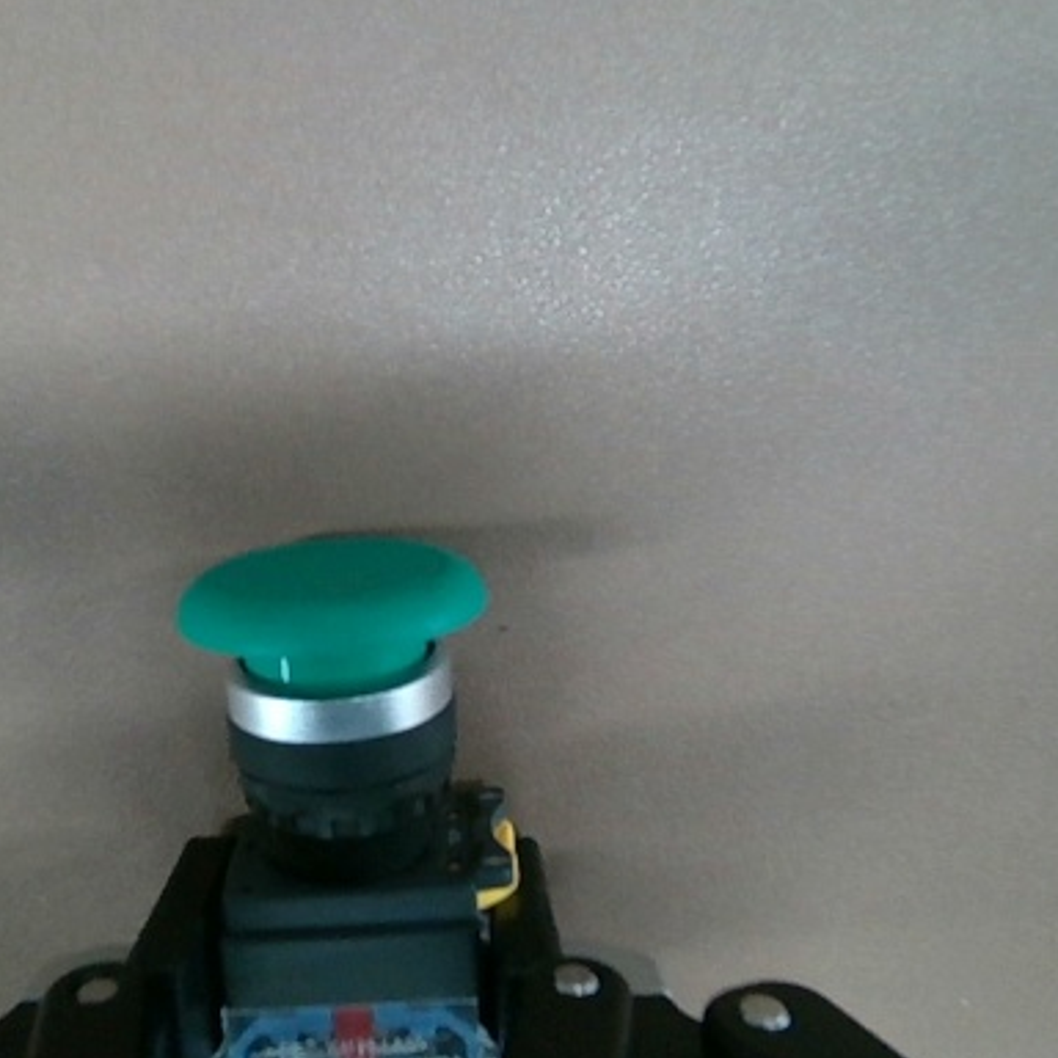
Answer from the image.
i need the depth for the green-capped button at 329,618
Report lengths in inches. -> Roughly 5.4 in
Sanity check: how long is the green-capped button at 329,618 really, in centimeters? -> Roughly 3.9 cm
